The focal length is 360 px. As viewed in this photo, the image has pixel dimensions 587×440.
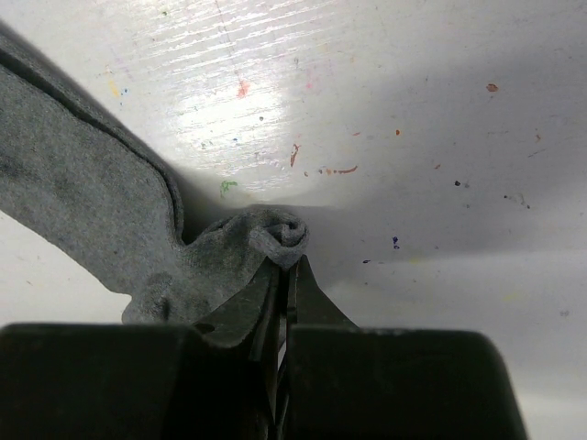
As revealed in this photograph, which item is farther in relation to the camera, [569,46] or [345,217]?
[345,217]

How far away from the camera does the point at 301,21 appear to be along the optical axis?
0.10 meters

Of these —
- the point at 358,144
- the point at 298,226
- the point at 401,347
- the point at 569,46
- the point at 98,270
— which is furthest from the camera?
the point at 98,270

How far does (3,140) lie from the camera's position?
0.15 meters

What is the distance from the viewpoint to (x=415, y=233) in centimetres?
13.5

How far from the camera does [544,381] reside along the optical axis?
0.569 ft

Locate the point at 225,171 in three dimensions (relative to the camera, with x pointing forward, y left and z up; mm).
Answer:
(136, 28, 17)

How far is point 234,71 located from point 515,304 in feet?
0.46

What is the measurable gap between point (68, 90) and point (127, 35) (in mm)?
35

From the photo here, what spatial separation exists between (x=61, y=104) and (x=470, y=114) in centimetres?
14.0

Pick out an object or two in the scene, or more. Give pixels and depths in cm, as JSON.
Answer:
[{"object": "small curl", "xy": [280, 229], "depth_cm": 14.2}]

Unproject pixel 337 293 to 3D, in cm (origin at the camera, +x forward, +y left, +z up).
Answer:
(16.5, -1.7, -3.5)

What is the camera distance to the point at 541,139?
10.4 cm

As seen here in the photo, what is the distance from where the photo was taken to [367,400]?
0.03 m

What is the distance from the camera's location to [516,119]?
0.336ft

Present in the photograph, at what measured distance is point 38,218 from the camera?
17.0 centimetres

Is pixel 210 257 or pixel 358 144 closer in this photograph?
pixel 358 144

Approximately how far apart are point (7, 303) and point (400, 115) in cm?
28.0
